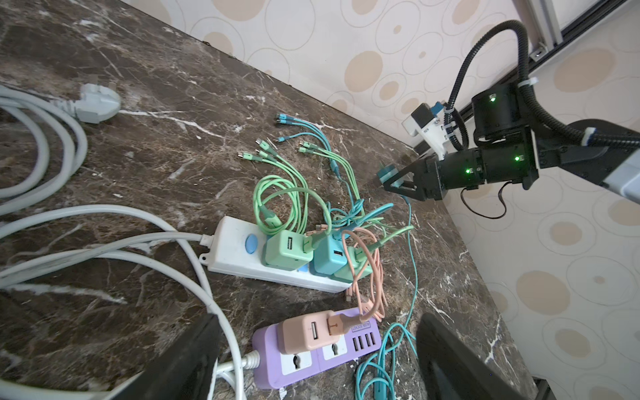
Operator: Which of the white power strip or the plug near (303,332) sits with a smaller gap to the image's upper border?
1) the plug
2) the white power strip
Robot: 2)
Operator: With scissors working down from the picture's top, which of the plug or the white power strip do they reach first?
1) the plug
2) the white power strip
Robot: 2)
